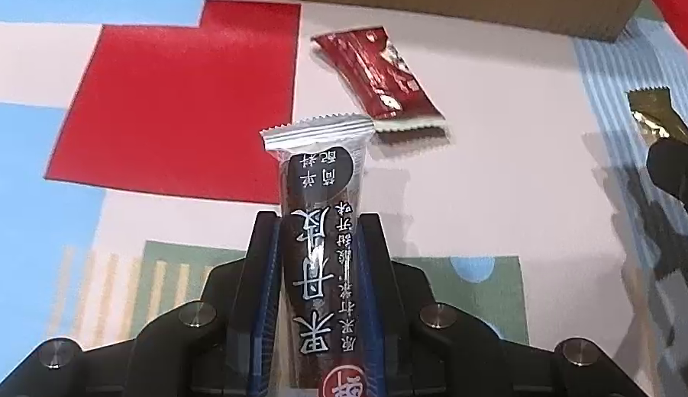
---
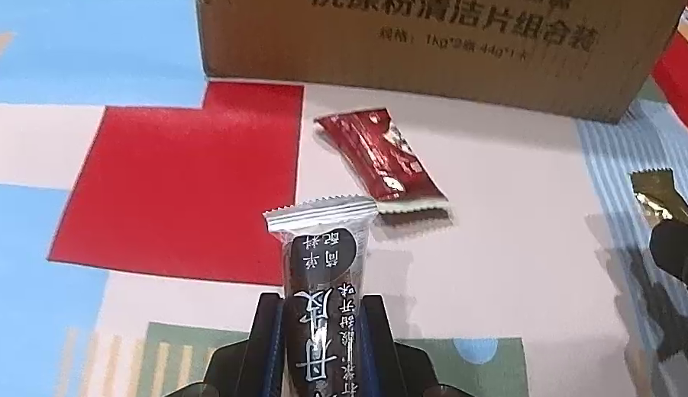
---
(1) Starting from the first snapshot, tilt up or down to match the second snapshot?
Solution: up
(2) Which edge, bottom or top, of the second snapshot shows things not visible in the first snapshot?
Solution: top
